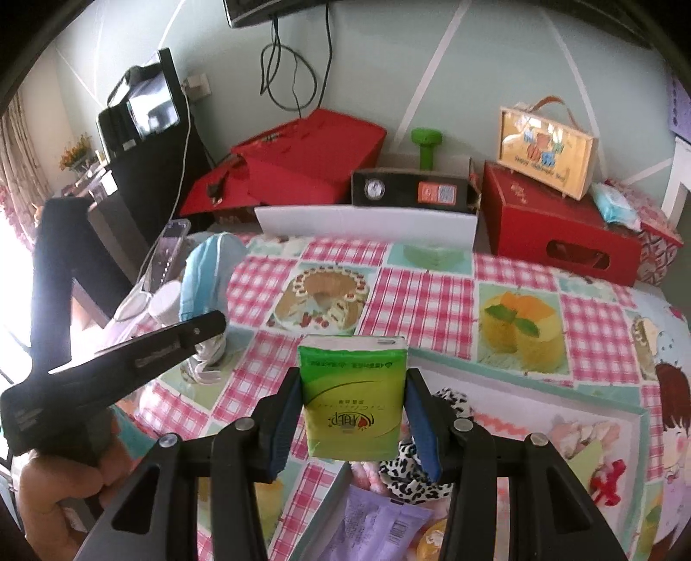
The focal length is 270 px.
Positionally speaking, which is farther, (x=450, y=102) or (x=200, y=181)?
(x=200, y=181)

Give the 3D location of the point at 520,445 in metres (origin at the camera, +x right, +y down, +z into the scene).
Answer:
(0.057, 0.047, 0.066)

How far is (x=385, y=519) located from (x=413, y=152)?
2.266ft

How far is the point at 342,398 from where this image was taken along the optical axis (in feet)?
0.361

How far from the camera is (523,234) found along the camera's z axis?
35.2 centimetres

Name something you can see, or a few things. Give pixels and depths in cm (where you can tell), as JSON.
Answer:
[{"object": "tray", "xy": [640, 413]}, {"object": "green tissue pack", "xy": [354, 395], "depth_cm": 11.0}]

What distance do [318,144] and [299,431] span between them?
48.4cm

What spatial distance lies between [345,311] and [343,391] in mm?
201

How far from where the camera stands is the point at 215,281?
0.587ft

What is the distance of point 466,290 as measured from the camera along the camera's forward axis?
11.69 inches

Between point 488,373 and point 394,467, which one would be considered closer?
point 394,467

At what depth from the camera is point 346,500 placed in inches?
6.19

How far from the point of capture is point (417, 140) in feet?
1.633

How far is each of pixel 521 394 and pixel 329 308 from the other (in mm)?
231

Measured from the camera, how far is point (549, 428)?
17.2 centimetres

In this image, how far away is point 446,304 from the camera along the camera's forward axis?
0.956 ft

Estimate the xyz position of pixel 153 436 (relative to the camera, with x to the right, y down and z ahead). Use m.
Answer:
(-0.218, 0.146, 0.207)
